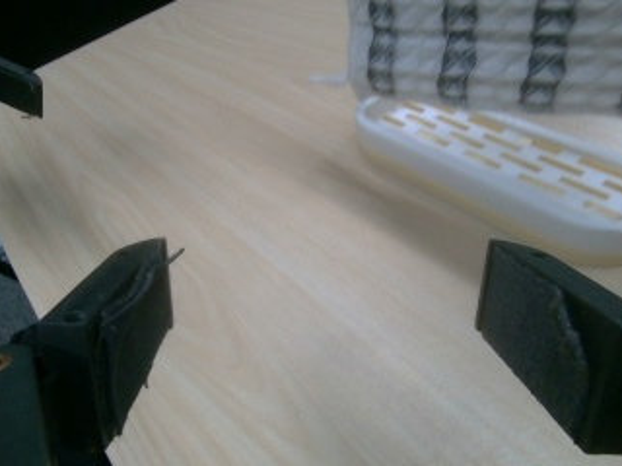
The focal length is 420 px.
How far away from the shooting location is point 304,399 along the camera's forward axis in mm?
172

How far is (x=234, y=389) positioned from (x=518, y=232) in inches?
5.85

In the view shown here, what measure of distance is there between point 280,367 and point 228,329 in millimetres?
33

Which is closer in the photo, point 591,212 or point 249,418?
point 249,418

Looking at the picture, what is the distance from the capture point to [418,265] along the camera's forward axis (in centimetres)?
20.7

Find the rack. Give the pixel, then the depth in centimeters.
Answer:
[518,164], 22.4 centimeters

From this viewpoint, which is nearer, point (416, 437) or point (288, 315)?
point (416, 437)

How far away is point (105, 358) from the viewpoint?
0.065m

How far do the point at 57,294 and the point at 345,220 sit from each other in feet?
0.546

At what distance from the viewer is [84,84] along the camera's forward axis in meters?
0.398

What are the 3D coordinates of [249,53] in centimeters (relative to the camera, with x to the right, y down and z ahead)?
(-5.6, -16.5, 38.3)

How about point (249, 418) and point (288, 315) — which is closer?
point (249, 418)

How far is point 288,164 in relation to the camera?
0.272 m

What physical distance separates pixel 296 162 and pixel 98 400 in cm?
22.1

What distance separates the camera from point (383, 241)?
21.9 cm

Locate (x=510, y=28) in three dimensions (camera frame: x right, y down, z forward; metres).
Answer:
(0.075, -0.077, 0.163)

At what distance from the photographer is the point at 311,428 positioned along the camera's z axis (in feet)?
0.539

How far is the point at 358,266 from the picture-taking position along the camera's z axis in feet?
0.692
